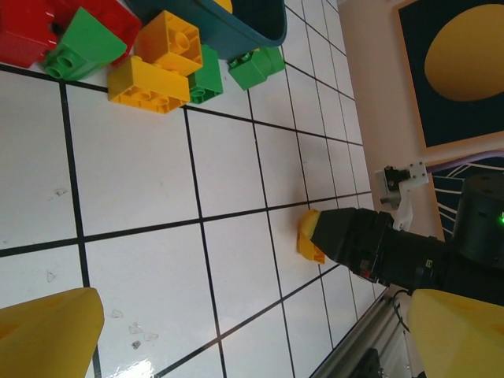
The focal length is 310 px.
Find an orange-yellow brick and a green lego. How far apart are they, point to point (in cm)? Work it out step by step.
Orange-yellow brick: at (140, 84), depth ≈ 20.1 cm
Green lego: at (88, 46), depth ≈ 17.6 cm
Offset across the image ≈ 2.5 cm
Depth offset = 20.1 − 17.6 = 2.5 cm
Distance = √(offset across the image² + depth offset²) = √(2.5² + 2.5²) = 3.5 cm
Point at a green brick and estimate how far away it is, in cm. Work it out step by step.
Position in the image: (205, 82)
Edge pixels: (201, 46), (207, 99)
Apparent size = √((207 − 201)² + (99 − 46)²) = 53 px
Physical size ≈ 4.2 cm
Depth = focal length × physical size / apparent size = 310 × 4.2 / 53 = 24.6 cm
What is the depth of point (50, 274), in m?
0.17
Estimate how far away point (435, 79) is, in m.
0.63
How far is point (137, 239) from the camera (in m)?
0.22
